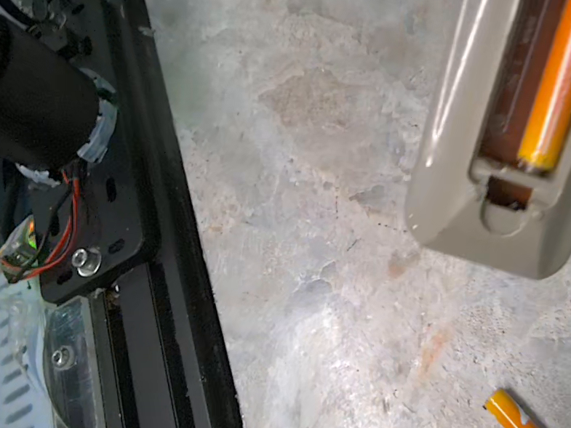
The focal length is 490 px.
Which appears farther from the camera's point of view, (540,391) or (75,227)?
(75,227)

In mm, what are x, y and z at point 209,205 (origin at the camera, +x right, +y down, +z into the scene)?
(-38, -3, 301)

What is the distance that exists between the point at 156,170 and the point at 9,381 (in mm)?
134

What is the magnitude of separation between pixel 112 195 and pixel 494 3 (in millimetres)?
265

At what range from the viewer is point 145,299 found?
29.8 cm

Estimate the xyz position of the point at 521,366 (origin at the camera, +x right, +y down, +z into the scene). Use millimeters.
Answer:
(96, 59, 182)

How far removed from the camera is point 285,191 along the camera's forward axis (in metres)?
0.277

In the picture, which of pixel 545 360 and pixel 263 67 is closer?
pixel 545 360

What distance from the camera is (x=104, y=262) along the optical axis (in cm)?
30.8

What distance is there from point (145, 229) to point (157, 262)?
0.059 feet

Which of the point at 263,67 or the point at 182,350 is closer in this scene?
the point at 182,350

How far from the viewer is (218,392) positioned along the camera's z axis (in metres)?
0.258

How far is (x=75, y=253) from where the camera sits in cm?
31.6

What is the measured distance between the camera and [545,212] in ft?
0.376

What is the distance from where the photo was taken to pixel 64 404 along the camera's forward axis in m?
0.298

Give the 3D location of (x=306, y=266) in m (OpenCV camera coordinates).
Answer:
(0.013, 0.025, 0.254)

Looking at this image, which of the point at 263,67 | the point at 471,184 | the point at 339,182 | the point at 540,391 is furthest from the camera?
the point at 263,67

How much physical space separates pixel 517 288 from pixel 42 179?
28.1 centimetres

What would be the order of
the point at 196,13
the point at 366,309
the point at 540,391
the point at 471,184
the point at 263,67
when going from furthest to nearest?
the point at 196,13, the point at 263,67, the point at 366,309, the point at 540,391, the point at 471,184

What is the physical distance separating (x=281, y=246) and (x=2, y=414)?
0.584 ft

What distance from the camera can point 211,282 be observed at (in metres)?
0.283

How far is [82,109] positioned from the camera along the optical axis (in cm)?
33.1

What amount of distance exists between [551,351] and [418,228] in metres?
0.100
